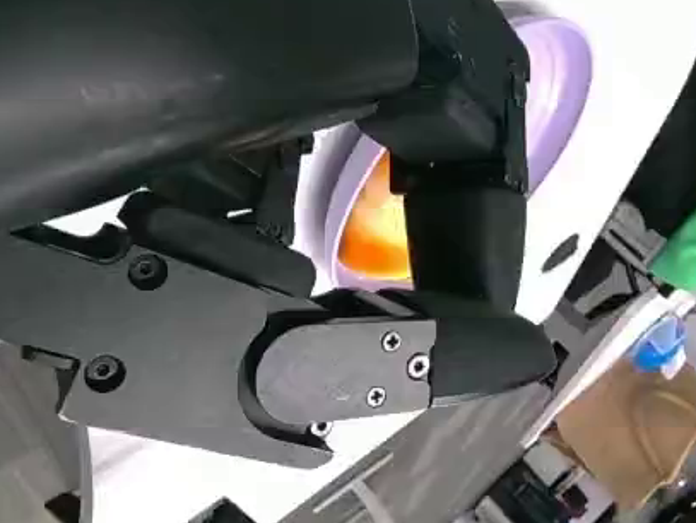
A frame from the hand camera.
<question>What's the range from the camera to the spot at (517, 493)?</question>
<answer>589.8 cm.</answer>
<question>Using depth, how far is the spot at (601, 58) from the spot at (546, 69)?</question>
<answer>9.1 cm.</answer>
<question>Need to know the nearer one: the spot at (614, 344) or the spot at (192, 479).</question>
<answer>The spot at (192, 479).</answer>
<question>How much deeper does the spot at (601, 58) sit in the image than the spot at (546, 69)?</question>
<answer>6.4 cm.</answer>
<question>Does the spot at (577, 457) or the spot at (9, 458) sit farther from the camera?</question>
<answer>The spot at (9, 458).</answer>
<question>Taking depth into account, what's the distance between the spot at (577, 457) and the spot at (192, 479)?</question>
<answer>107.0 cm.</answer>
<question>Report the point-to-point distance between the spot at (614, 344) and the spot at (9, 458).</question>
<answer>131.2 cm.</answer>
